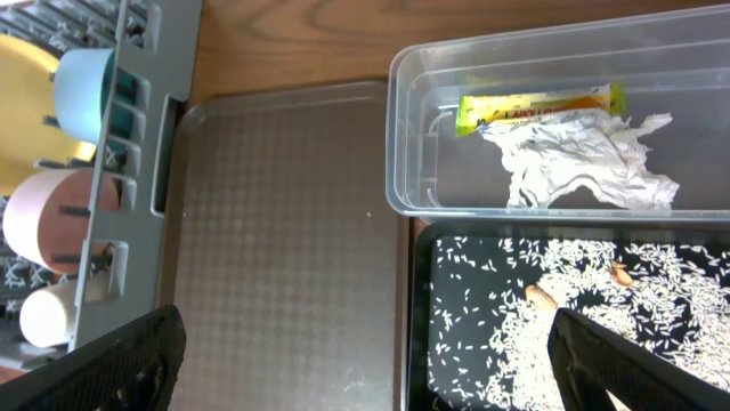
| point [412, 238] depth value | 36 centimetres |
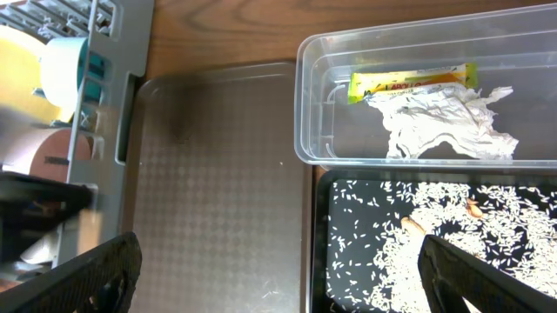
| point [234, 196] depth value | 39 centimetres |
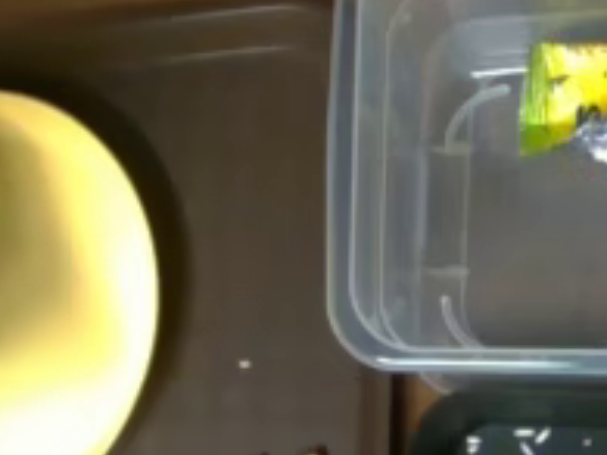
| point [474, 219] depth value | 37 centimetres |
